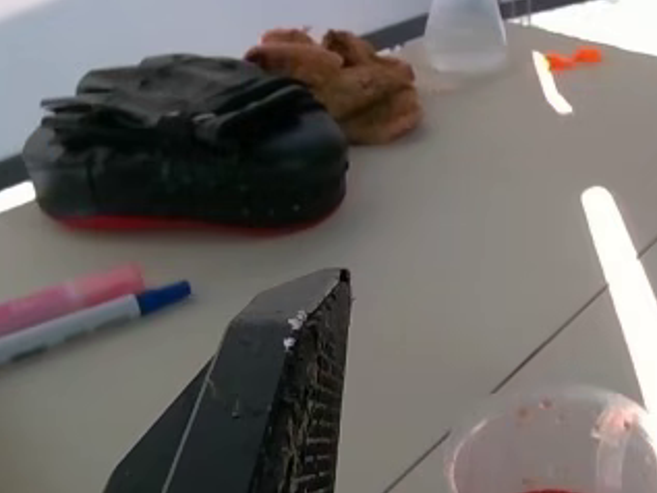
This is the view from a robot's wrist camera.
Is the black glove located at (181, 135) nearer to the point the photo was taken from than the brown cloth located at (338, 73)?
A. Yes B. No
A
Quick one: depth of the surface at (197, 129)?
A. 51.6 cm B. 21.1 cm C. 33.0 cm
A
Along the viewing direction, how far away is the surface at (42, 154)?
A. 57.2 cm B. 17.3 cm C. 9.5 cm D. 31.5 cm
A
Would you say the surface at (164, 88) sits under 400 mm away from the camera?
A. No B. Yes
A
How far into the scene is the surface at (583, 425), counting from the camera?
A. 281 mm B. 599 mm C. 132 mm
A
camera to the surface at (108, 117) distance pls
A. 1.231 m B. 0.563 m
B
